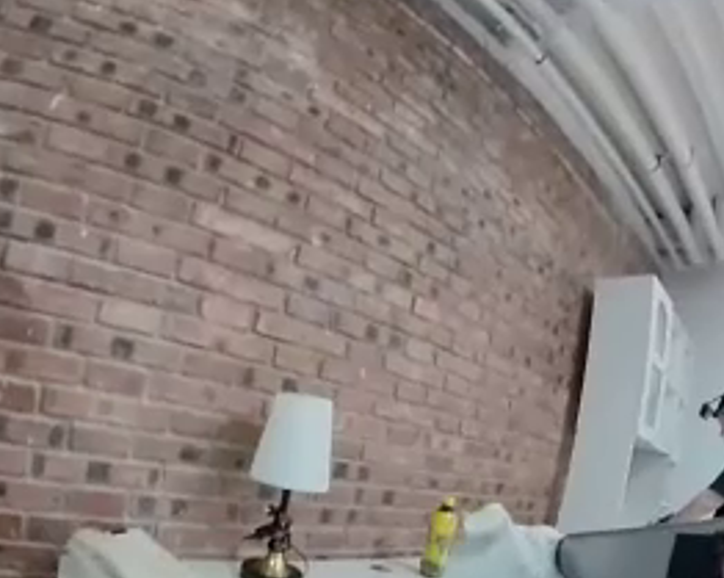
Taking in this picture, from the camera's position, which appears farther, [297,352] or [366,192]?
[366,192]

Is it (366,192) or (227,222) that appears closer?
(227,222)

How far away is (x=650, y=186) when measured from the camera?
2256 mm

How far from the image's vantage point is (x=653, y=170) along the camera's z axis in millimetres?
2050

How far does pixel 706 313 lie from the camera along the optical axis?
2.644 meters

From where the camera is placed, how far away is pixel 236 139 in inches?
36.41

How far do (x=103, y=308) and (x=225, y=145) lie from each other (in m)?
0.430

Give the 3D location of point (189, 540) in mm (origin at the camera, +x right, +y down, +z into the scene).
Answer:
(-355, 489, 691)

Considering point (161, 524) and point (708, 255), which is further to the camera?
point (708, 255)

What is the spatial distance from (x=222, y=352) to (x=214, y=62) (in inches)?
25.60

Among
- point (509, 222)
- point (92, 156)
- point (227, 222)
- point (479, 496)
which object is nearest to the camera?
point (92, 156)

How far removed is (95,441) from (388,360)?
725 mm

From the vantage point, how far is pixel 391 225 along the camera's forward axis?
1171mm

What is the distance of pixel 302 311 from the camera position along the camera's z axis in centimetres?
95.6

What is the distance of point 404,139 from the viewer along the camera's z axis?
125.7 centimetres

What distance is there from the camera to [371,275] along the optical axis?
3.619 feet

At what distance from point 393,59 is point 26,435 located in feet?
4.425

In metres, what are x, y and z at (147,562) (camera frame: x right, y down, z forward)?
(-0.347, 0.413, 0.511)

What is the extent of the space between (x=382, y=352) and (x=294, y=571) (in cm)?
58.7

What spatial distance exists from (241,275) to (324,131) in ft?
1.451

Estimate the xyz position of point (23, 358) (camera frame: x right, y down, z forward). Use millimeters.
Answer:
(-578, 78, 594)

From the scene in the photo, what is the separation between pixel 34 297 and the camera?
627 mm

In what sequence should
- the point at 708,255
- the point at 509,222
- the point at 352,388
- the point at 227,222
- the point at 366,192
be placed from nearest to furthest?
the point at 227,222 → the point at 352,388 → the point at 366,192 → the point at 509,222 → the point at 708,255
